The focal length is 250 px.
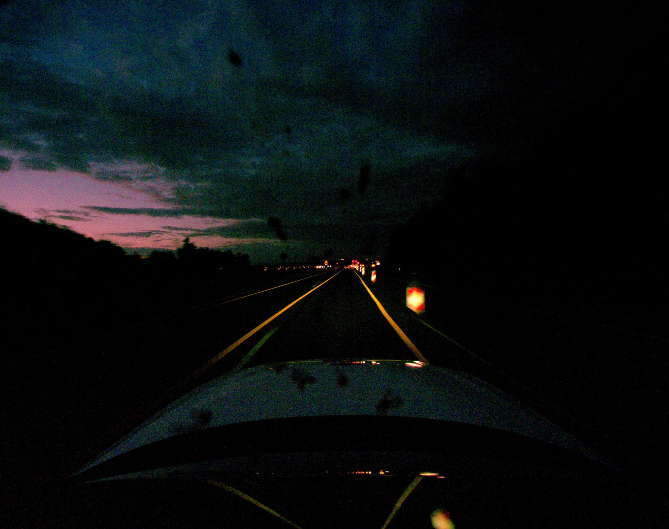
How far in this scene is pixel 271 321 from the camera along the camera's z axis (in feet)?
22.0

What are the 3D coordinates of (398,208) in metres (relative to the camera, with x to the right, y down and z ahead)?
(1.78, -1.63, 7.51)

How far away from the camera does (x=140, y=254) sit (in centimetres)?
4163

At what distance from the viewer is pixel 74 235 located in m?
48.9

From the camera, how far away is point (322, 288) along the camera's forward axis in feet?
52.8

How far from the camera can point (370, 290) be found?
1429 cm

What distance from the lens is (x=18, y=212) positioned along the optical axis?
134 feet

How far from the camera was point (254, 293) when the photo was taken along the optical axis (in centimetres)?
1403

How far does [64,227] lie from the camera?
153ft

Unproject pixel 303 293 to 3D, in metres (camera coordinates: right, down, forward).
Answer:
(-1.95, 1.63, 13.61)

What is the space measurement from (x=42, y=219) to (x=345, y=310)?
65.7m

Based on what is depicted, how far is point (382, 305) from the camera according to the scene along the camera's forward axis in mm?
9069

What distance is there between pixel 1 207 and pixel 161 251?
22.5m

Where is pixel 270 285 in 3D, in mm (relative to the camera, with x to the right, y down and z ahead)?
(-5131, 1694, 18791)
